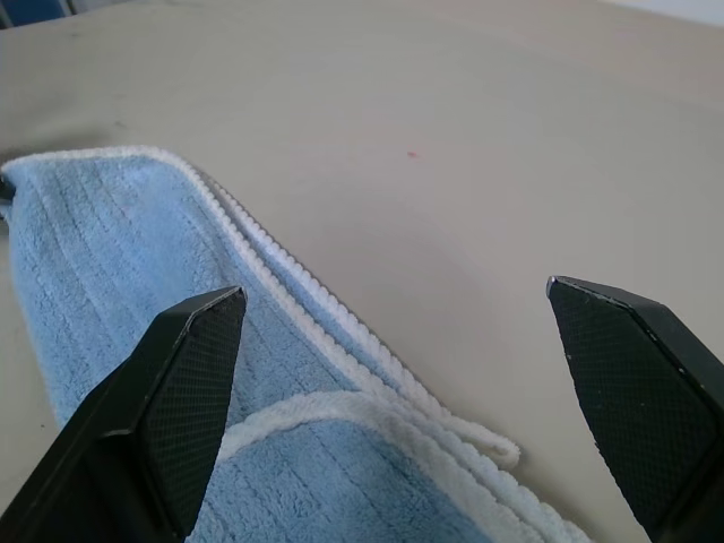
checking depth order, the spot at pixel <463, 416> or the spot at pixel <26, 233> nearer the camera? Format: JSON
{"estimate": "spot at pixel <463, 416>"}

Find the distance between the spot at pixel <408, 379> and the camera. (Unit: inches) Round it. Format: JSON
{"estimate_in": 7}

i need the depth for the spot at pixel <439, 352>
(Unit: inches) Round it. Format: JSON
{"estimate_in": 7}

Find the distance between the spot at pixel <217, 226> and the camera. (Unit: inches) Round it. Format: JSON
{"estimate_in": 9}

Check which of the spot at pixel <49, 255> and the spot at pixel <462, 388> is farther from the camera. Format: JSON
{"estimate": "spot at pixel <49, 255>"}

